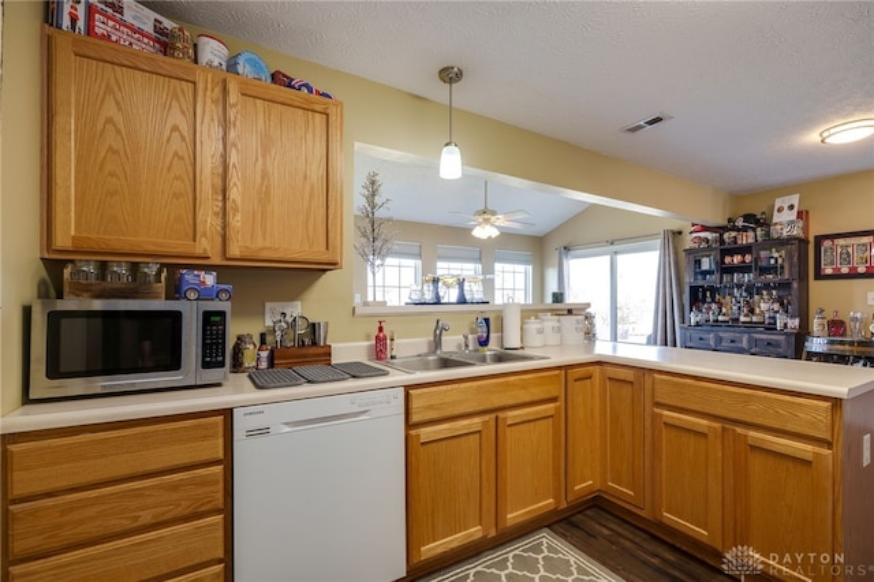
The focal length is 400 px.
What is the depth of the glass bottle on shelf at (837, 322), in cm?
388.7
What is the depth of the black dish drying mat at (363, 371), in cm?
177.2
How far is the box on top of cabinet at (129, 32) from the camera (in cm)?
141.3
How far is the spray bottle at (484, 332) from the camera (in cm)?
251.2
